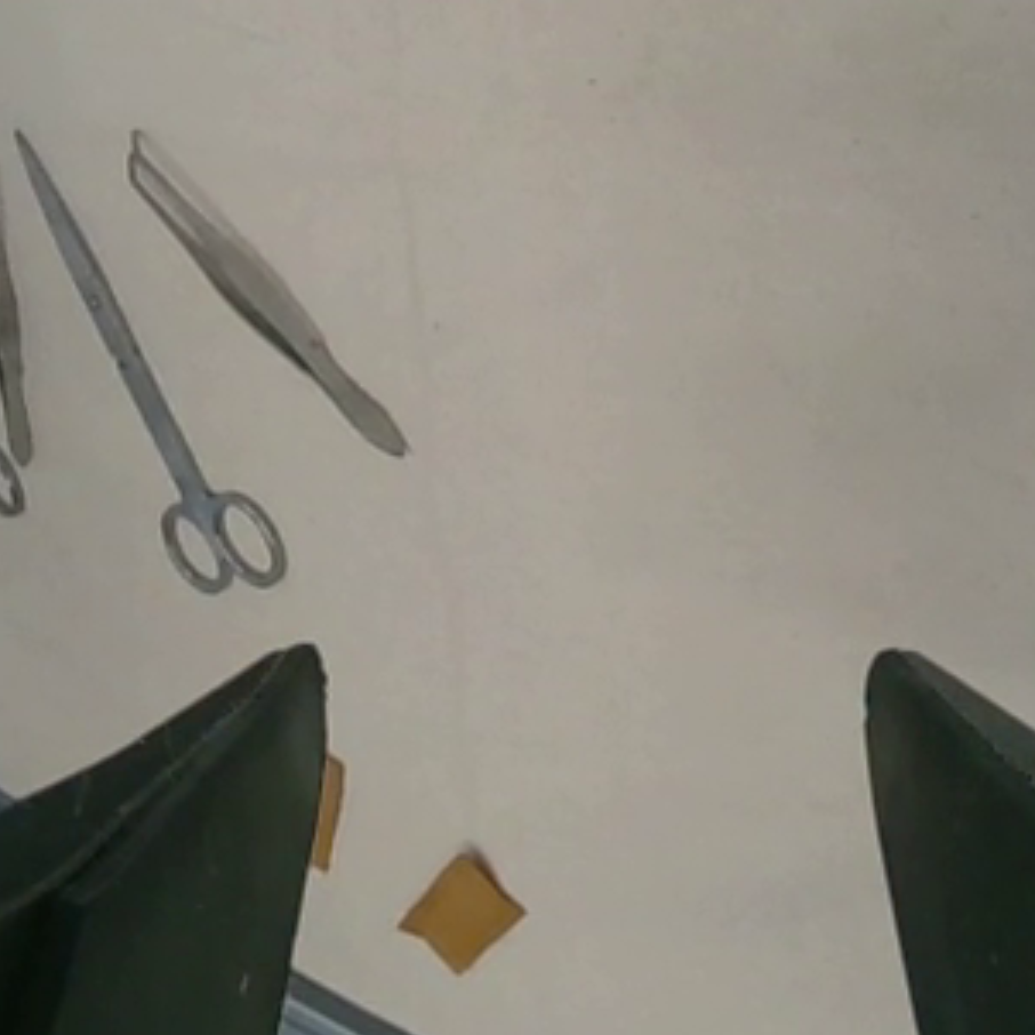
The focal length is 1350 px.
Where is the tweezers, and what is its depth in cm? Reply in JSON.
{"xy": [179, 203], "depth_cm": 32.3}
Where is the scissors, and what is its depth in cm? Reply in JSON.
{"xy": [203, 515], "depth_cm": 38.1}
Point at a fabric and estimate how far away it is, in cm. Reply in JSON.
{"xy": [683, 66], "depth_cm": 22.6}
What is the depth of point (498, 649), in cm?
32.9
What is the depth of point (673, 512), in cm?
27.3
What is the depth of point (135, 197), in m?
0.332
